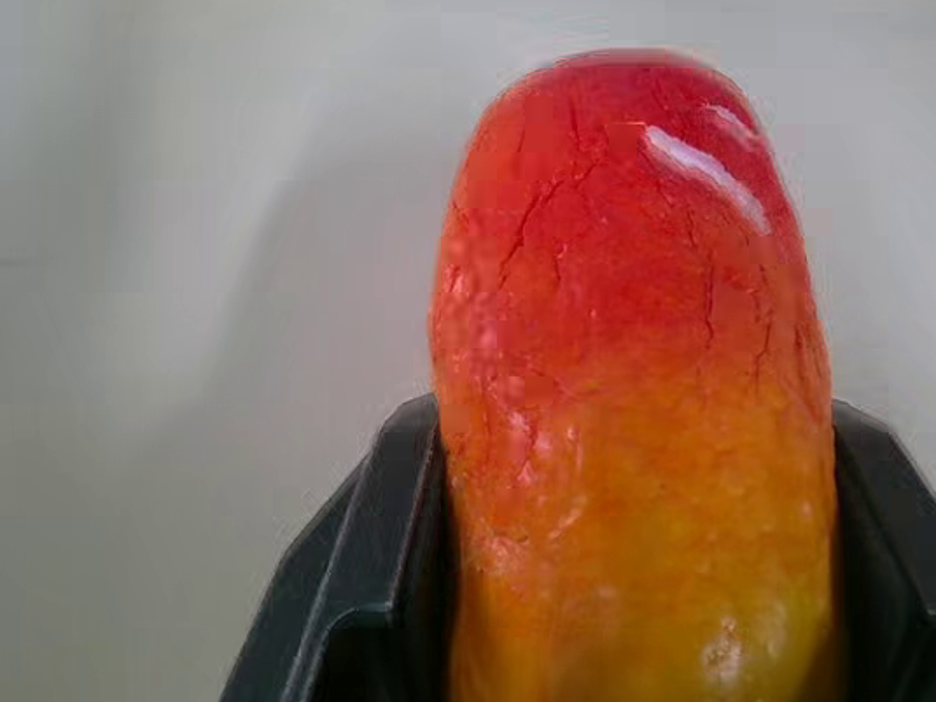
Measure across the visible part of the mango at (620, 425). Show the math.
Physical size: about 3.8 cm
Edge pixels: (442, 430), (830, 420)
Size in pixels = sqrt((830 - 442)^2 + (430 - 420)^2) = 388 px
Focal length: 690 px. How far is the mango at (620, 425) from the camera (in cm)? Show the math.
Depth = focal length * physical size / size in pixels = 690 * 3.8 / 388 = 6.8 cm
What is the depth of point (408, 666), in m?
0.058
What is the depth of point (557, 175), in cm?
7.0
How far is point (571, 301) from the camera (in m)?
0.064
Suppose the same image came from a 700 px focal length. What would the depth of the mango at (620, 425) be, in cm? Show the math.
Depth = focal length * physical size / size in pixels = 700 * 3.8 / 388 = 6.9 cm
